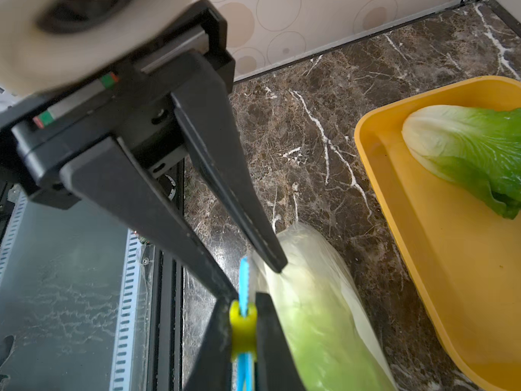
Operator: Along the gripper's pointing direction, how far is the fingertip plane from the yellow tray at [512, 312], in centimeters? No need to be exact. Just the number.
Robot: 15
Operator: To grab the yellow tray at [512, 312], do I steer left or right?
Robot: right
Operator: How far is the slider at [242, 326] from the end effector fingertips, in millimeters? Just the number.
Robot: 18
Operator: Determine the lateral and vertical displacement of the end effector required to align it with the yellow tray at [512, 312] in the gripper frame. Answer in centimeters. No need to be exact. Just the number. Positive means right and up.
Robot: 33, -21
